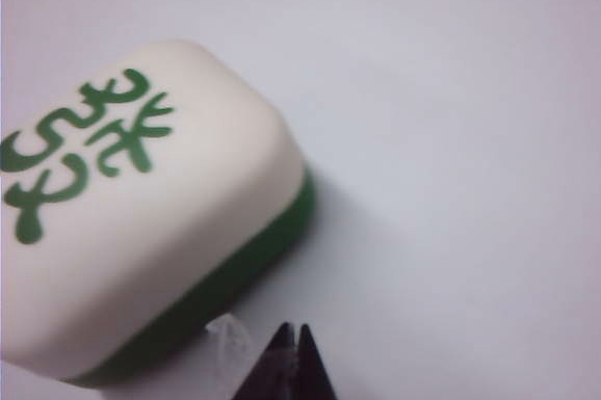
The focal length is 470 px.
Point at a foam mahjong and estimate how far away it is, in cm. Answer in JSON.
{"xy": [125, 214], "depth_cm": 12.8}
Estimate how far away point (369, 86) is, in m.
0.228
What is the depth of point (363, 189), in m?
0.192
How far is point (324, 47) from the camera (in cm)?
25.4
